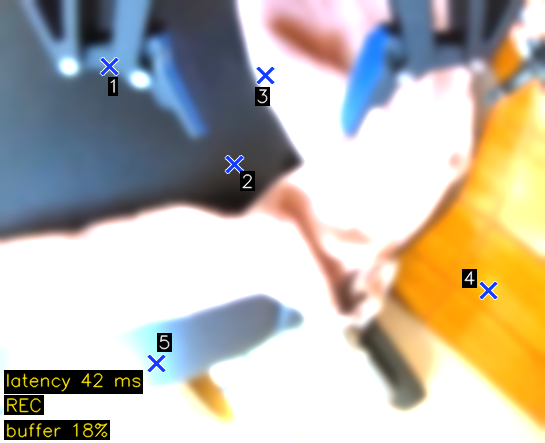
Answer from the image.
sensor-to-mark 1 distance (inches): 2.7
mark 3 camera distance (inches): 6.2
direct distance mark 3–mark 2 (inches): 2.8
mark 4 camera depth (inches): 33.6
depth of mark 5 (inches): 11.3
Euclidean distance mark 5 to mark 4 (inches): 49.3
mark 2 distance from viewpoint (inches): 7.7
